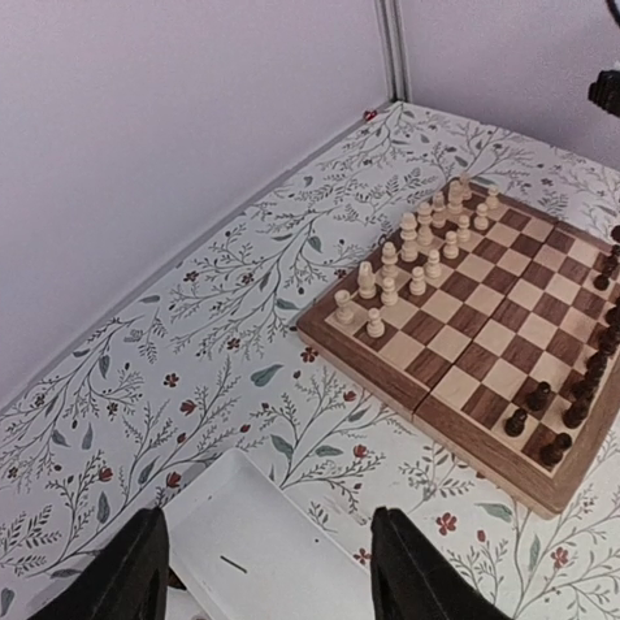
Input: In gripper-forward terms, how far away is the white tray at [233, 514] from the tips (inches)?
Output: approx. 6.5 inches
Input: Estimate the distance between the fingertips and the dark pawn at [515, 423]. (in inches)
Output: approx. 10.5 inches
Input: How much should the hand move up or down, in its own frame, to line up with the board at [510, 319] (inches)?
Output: 3.0 inches down
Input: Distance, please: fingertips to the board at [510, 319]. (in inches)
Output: approx. 13.5 inches
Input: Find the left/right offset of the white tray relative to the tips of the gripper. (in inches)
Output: 1.1 inches left
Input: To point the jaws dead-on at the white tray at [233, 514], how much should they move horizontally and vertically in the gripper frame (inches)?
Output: 1.1 inches left, 8.2 inches down
